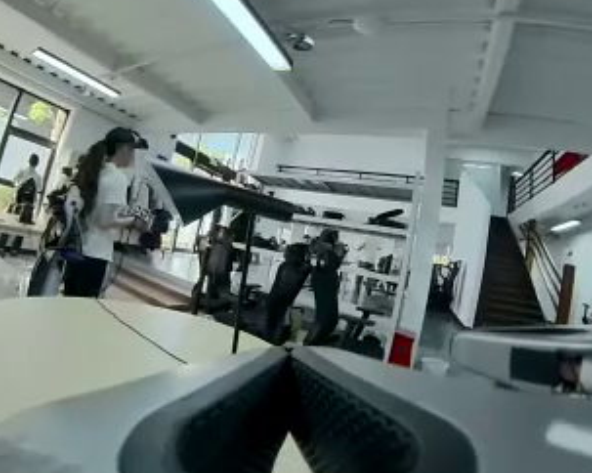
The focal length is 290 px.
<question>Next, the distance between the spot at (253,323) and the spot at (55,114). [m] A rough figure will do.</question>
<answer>3.7 m</answer>
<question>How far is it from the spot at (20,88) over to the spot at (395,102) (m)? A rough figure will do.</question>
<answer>4.4 m</answer>
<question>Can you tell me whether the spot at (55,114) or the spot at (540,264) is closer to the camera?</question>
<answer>The spot at (55,114)</answer>
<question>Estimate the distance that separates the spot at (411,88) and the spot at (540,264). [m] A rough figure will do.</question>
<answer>4.1 m</answer>
